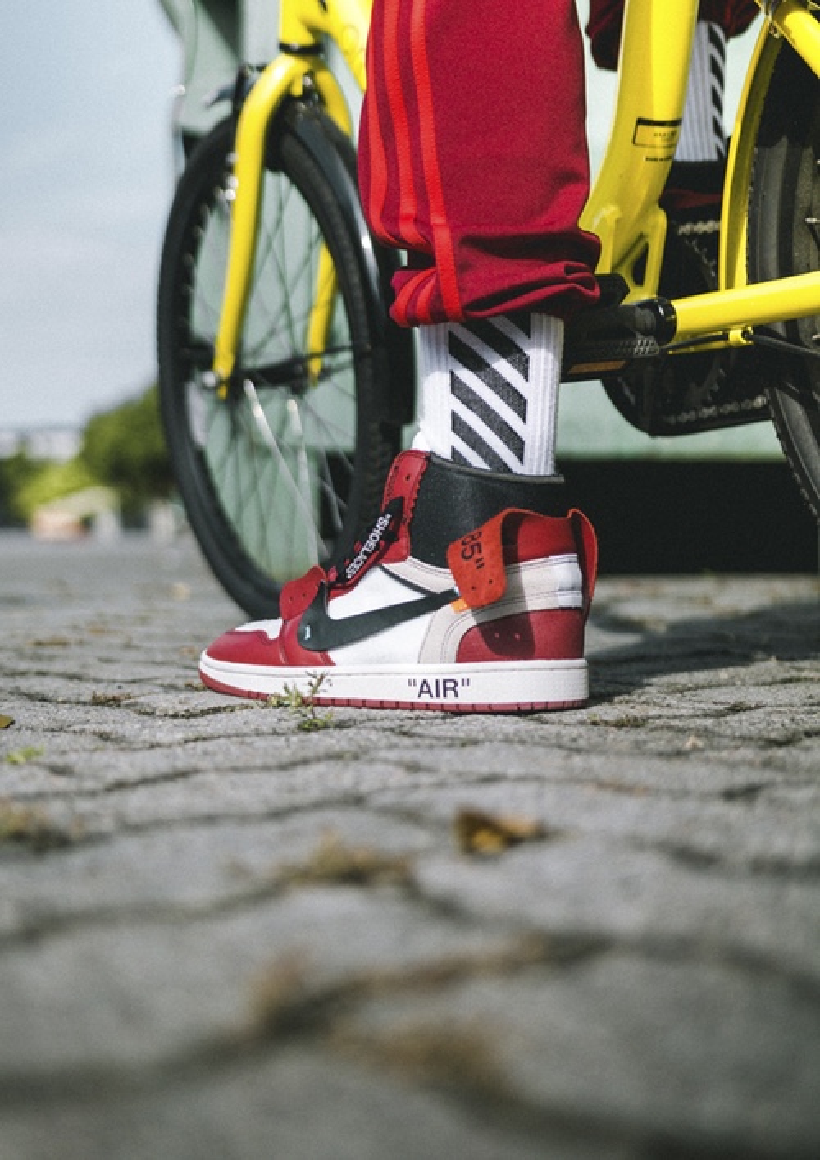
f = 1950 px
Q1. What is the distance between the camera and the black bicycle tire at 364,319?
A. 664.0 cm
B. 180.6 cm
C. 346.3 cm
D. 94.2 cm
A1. B. 180.6 cm

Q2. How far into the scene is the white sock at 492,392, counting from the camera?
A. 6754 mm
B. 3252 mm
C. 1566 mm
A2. C. 1566 mm

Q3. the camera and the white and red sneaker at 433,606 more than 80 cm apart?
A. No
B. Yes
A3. B. Yes

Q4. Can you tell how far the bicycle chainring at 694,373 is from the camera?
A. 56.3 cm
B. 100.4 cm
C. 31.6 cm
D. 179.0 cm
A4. D. 179.0 cm

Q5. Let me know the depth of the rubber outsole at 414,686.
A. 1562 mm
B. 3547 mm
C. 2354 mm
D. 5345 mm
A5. A. 1562 mm

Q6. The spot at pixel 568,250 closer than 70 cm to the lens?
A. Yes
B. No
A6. B. No

